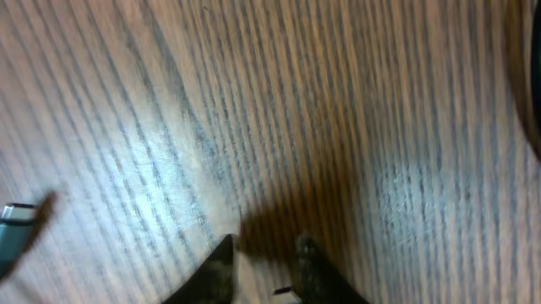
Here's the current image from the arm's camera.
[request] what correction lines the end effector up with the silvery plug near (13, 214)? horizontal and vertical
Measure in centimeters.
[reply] left 9.9 cm and up 0.4 cm
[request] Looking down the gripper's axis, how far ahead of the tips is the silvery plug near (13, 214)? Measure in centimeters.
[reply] approx. 1.3 cm
